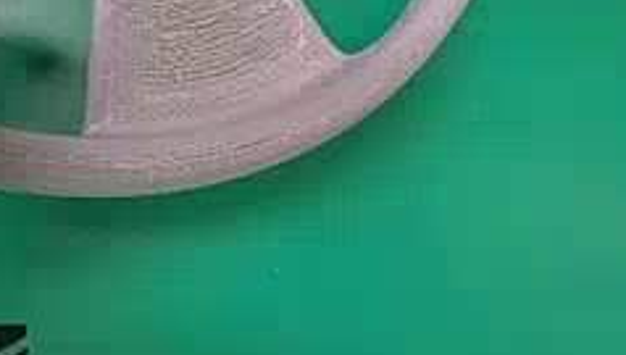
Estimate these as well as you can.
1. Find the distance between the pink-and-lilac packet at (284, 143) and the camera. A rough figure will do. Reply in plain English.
I don't see any pink-and-lilac packet in this image.
2. How far is point (303, 351) from where the picture was taken? A rough figure will do. Reply in plain English.
I'd say 0.21 m.
3. please estimate depth for point (314, 117)
A rough figure will do. Reply in plain English.
Looks like 0.18 m.
4. Find the wheel. Give the pixel, then the depth in m.
(167, 164), 0.16 m
